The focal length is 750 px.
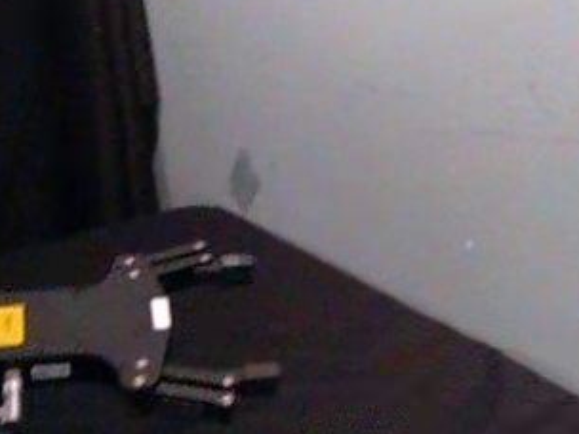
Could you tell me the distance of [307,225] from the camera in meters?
0.772

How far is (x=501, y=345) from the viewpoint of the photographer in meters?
0.580

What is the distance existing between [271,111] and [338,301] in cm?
22.2

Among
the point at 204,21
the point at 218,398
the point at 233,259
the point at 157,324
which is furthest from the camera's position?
the point at 204,21

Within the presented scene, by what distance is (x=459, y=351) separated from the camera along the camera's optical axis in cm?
57.8

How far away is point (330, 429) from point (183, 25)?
0.555 m

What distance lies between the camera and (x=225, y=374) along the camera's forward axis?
0.361 metres

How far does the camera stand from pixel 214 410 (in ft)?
1.157

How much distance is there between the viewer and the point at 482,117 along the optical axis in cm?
54.5

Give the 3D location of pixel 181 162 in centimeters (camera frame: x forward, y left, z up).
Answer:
(98.6, 14.0, 7.0)

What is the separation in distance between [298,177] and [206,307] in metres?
0.172

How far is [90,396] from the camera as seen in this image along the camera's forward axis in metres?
0.545

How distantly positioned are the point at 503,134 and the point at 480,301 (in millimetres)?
137

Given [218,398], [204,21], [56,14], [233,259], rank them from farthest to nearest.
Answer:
[56,14], [204,21], [233,259], [218,398]

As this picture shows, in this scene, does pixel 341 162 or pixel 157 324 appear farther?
pixel 341 162

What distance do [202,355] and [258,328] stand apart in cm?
5.7

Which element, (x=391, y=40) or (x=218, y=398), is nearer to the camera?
(x=218, y=398)

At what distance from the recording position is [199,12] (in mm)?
849

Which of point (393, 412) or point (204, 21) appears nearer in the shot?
point (393, 412)

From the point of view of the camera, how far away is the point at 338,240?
0.732 meters

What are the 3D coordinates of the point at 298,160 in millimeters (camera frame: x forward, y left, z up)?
(756, -9, 56)

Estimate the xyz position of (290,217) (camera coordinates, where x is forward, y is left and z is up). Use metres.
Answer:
(0.796, -0.001, -0.002)

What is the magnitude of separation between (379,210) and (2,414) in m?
0.404
